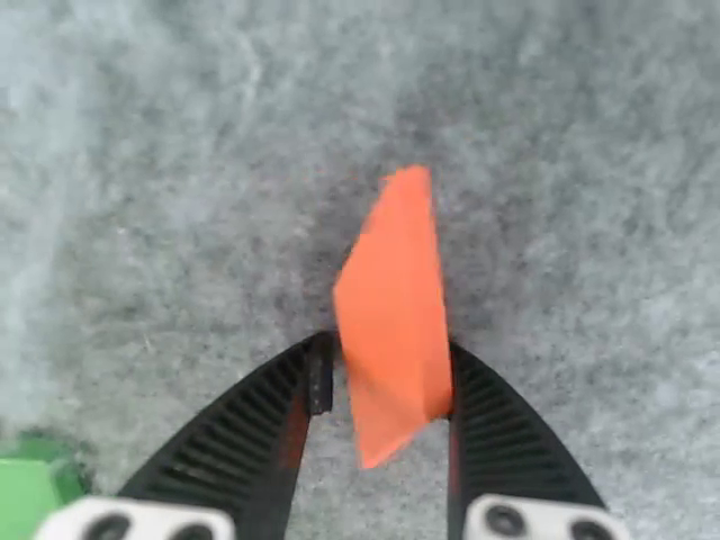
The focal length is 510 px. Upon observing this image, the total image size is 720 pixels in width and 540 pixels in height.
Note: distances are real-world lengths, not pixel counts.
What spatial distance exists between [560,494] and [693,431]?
0.075 m

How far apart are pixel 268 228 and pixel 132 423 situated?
0.061 metres

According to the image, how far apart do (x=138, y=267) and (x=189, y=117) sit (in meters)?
0.035

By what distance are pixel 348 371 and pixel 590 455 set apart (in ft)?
0.227

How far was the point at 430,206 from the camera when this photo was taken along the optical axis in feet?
0.337

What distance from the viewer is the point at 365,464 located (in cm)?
13.0

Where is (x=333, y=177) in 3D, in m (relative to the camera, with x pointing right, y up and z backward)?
(-0.008, 0.019, -0.106)

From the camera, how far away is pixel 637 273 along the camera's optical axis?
11.6cm

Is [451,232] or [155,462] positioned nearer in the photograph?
[155,462]

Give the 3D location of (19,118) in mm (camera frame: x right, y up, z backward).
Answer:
(-70, 30, -100)

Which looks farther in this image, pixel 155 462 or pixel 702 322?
pixel 702 322

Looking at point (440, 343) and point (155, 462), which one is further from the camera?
point (440, 343)

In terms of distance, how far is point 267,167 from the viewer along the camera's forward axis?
0.105 meters

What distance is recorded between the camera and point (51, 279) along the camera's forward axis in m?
0.112

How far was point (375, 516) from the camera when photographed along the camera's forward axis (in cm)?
13.9

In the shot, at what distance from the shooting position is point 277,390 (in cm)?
10.5

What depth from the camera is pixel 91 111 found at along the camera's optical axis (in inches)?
3.94
